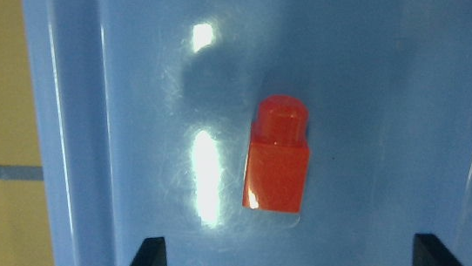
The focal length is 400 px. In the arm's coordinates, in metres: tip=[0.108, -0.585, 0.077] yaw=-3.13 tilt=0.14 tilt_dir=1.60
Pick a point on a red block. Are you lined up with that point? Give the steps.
Red block: at (276, 163)
Spot straight below the gripper: (280, 186)
Error right in the image ≈ -0.002 m
Error up in the image ≈ 0.013 m
Image right, in the arm's axes = (cos(yaw), sin(yaw)) = (cos(-3.13), sin(-3.13)) = (-1.000, -0.012)
Image up, in the arm's axes = (-sin(yaw), cos(yaw)) = (0.012, -1.000)
Move = error right × image right + error up × image up = -0.002 × (-1.000, -0.012) + 0.013 × (0.012, -1.000) = (0.002, -0.013) m
Goal = tip + move = (0.108, -0.585) + (0.002, -0.013) = (0.110, -0.598) m
Length of the move = √(0.002² + (-0.013)²) = 0.013 m
Lined up (within 0.02 m)? 0.013 < 0.02, so yes
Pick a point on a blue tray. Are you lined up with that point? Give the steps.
Blue tray: at (54, 105)
Spot straight below the gripper: (280, 186)
Error right in the image ≈ -0.111 m
Error up in the image ≈ 0.044 m
Image right, in the arm's axes = (cos(yaw), sin(yaw)) = (cos(-3.13), sin(-3.13)) = (-1.000, -0.012)
Image up, in the arm's axes = (-sin(yaw), cos(yaw)) = (0.012, -1.000)
Move = error right × image right + error up × image up = -0.111 × (-1.000, -0.012) + 0.044 × (0.012, -1.000) = (0.112, -0.043) m
Goal = tip + move = (0.108, -0.585) + (0.112, -0.043) = (0.220, -0.628) m
Length of the move = √(0.112² + (-0.043)²) = 0.120 m
Lined up (within 0.02 m)? 0.120 ≥ 0.02, so no
